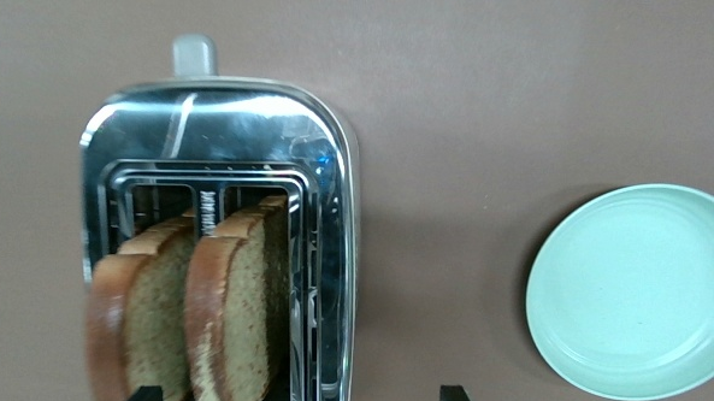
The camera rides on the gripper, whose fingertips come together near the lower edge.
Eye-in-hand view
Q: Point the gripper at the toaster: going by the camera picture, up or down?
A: Up
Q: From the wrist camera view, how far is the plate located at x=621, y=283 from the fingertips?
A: About 370 mm
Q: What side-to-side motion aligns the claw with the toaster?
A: Left 59 mm
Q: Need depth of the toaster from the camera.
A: About 241 mm
